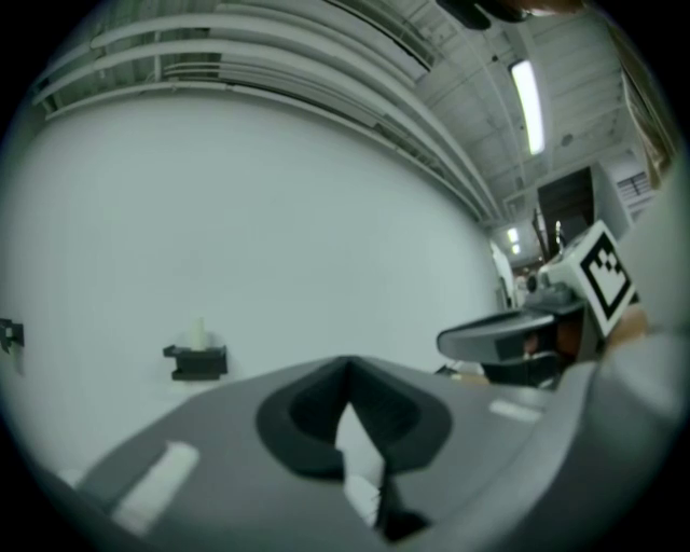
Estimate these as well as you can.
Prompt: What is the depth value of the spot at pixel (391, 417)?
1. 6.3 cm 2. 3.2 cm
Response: 1.

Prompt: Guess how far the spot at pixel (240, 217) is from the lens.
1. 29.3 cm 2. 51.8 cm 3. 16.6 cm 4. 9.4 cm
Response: 2.

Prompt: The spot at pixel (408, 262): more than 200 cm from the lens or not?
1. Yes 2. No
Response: 2.

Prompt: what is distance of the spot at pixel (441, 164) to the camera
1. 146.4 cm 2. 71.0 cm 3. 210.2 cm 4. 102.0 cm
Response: 1.

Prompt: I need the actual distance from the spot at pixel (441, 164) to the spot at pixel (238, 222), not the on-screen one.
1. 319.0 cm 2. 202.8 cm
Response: 2.

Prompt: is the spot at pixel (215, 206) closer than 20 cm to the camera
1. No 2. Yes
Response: 1.

